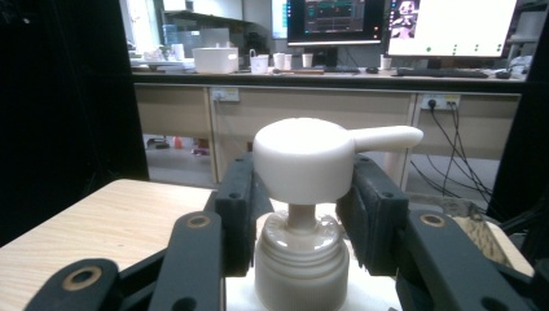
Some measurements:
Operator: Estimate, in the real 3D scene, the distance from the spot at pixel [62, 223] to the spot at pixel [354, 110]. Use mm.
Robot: About 1336 mm.
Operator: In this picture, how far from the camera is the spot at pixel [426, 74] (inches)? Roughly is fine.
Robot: About 59 in.
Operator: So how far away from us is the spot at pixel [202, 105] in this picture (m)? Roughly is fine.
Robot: About 1.76 m.
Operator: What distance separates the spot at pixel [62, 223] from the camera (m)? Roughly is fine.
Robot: About 0.51 m.
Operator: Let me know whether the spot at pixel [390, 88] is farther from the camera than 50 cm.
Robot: Yes.
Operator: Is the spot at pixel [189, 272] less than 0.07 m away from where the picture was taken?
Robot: Yes.
